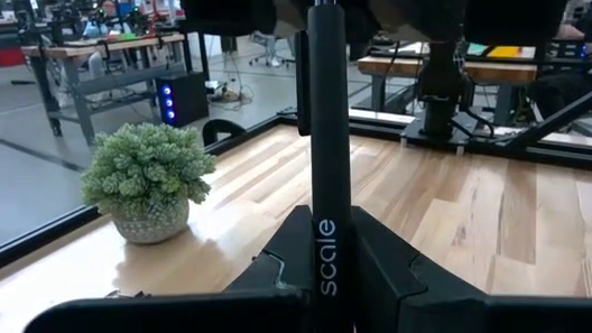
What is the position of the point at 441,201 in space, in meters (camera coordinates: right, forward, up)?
(0.211, 0.520, -0.050)

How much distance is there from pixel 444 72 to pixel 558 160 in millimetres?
248

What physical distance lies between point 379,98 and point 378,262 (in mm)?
1821

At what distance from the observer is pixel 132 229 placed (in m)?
0.432

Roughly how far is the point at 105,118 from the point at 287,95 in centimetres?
200.8

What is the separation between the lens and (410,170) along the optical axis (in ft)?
2.030

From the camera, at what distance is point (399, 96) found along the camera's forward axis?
2.070 metres

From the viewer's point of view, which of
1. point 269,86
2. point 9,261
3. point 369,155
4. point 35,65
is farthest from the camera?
point 269,86

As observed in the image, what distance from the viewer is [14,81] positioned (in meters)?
4.997

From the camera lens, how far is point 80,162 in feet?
9.735

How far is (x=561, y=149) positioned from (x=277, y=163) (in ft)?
1.667

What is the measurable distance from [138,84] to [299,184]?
380.2 cm

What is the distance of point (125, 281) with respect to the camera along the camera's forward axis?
0.399m

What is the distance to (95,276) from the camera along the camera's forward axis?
0.410m

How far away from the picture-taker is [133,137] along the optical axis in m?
0.419

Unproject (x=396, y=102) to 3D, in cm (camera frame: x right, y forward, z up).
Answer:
(56.6, 202.5, 36.0)

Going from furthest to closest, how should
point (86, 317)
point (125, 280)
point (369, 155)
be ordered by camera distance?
point (369, 155) > point (125, 280) > point (86, 317)

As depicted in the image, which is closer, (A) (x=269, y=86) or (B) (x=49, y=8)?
(B) (x=49, y=8)

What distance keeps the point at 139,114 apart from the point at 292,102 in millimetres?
1649

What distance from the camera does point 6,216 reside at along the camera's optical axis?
2.268m

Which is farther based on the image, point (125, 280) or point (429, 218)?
point (429, 218)

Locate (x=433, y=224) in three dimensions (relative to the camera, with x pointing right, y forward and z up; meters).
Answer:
(0.179, 0.468, -0.076)

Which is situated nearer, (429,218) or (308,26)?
(308,26)
